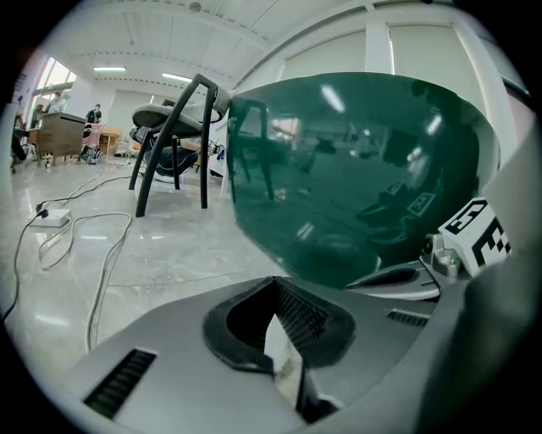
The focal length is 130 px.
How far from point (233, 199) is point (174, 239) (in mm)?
281

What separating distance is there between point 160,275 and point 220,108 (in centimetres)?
70.2

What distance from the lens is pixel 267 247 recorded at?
43.2cm

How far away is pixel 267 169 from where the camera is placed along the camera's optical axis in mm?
379

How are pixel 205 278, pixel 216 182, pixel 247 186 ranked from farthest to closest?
pixel 216 182 > pixel 247 186 > pixel 205 278

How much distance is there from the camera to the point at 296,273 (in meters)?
0.35

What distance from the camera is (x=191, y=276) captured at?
25.9 centimetres

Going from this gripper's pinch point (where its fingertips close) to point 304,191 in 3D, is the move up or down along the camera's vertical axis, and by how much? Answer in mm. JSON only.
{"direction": "up", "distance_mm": 114}

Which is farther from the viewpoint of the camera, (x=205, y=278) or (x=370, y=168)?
(x=205, y=278)

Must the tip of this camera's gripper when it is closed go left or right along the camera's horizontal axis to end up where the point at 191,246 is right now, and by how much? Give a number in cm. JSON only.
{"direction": "left", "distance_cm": 25.7}

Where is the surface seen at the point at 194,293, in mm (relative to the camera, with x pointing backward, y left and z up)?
(-222, 162, -165)

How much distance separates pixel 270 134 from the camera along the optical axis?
0.35 meters

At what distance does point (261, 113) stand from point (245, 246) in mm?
468

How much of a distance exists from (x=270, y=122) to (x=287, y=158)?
0.466 ft

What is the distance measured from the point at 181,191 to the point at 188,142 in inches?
18.48

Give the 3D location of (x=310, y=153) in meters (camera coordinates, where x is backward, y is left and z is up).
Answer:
(-0.275, -0.092, 0.148)

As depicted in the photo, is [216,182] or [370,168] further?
[216,182]

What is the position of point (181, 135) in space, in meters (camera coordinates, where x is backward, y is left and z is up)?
(-0.559, 0.501, 0.453)

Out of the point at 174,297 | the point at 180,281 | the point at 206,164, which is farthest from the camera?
the point at 206,164

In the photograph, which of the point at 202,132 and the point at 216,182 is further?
the point at 216,182

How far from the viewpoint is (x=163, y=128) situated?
33.1 centimetres

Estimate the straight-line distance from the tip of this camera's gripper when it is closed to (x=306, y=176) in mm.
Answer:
248

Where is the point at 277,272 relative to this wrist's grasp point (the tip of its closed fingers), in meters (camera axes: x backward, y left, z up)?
(-0.259, -0.011, -0.119)

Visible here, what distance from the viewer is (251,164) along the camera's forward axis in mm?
425

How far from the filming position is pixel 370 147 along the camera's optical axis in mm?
187

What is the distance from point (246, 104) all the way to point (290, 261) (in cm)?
59.5

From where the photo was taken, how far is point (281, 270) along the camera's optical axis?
1.244 feet
